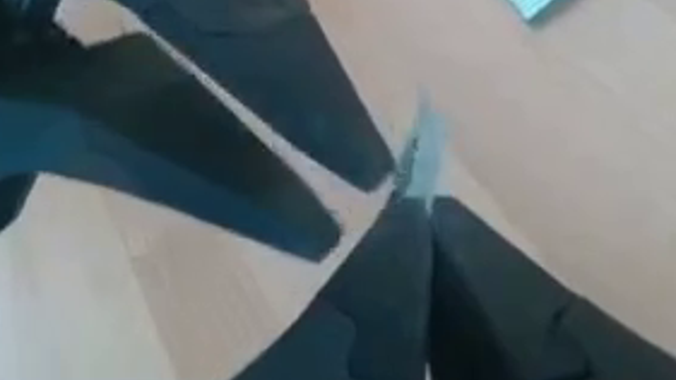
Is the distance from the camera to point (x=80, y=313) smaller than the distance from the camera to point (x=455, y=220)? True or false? False
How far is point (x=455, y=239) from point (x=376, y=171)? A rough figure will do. Around 58 millimeters
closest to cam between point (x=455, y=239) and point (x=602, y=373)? Point (x=602, y=373)
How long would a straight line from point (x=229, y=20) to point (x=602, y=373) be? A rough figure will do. Around 96 millimeters
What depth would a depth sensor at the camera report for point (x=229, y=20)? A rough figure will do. Around 137 millimeters
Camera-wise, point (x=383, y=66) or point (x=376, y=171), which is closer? Point (x=376, y=171)
